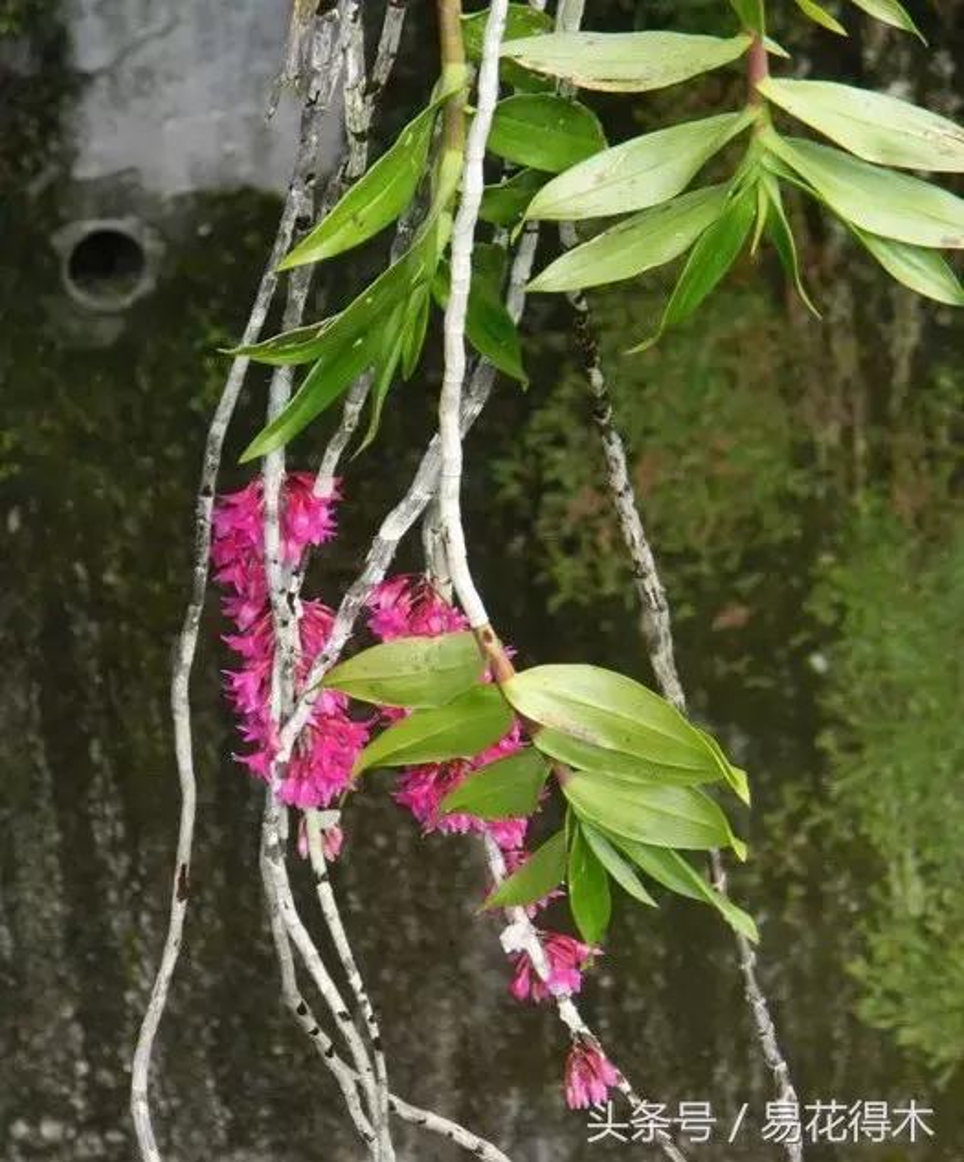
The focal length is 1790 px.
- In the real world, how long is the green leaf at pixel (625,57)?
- 9 centimetres
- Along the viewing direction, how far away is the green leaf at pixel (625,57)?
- 66 centimetres
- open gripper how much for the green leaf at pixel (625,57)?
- 2 centimetres
